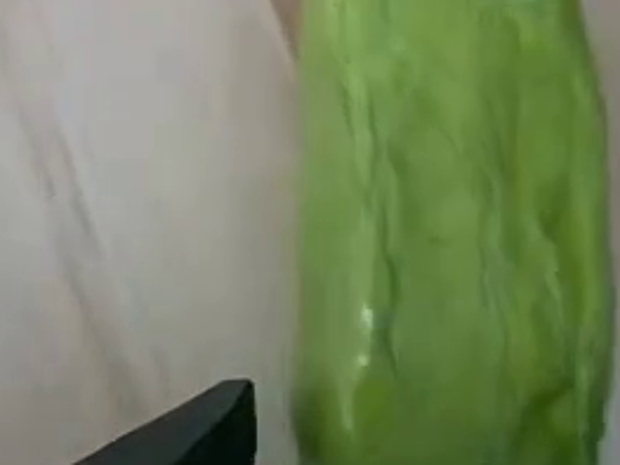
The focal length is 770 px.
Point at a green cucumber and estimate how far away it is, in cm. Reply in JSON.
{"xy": [458, 258], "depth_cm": 8.9}
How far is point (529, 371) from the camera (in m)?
0.090
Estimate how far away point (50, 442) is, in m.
0.108
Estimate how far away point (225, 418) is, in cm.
9.1
